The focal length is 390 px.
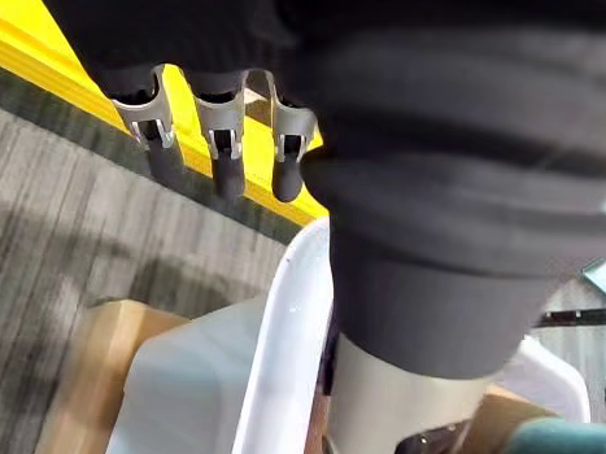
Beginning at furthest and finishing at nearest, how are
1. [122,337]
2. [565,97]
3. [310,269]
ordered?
1. [122,337]
2. [310,269]
3. [565,97]

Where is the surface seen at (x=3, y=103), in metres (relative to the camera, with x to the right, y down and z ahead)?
(-0.403, -0.165, 0.538)

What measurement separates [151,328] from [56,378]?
0.18 meters

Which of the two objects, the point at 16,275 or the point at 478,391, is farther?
the point at 16,275

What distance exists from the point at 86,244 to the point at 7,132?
175 millimetres

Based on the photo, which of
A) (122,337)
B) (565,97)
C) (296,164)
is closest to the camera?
(565,97)

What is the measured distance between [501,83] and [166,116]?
0.12m

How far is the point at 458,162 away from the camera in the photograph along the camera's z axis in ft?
0.15

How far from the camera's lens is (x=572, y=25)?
4.0cm

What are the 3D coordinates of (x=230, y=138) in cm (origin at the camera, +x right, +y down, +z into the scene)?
(-3.1, -3.7, 16.8)

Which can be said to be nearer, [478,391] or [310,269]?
[478,391]

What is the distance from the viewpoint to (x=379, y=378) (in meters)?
0.06

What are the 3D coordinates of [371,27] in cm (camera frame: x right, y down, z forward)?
(0.8, -2.2, 4.5)

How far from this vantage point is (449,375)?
58 mm

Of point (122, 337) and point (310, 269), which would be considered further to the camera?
point (122, 337)

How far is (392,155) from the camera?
0.162 feet

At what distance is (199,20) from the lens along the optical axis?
0.06m

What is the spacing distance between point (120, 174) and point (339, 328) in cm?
62.1

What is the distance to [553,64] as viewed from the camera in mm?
41

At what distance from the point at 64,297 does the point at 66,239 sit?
0.08 meters

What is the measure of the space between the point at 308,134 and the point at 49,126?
1.825 ft

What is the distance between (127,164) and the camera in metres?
0.62

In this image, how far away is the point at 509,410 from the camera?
0.14m
